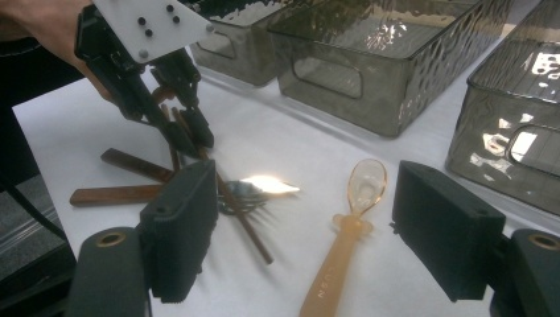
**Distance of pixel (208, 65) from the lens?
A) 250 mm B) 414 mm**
B

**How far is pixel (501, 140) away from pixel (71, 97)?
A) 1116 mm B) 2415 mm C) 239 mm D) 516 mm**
D

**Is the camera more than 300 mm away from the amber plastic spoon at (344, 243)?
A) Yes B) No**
B

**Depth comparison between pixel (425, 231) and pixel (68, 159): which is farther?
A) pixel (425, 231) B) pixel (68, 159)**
B

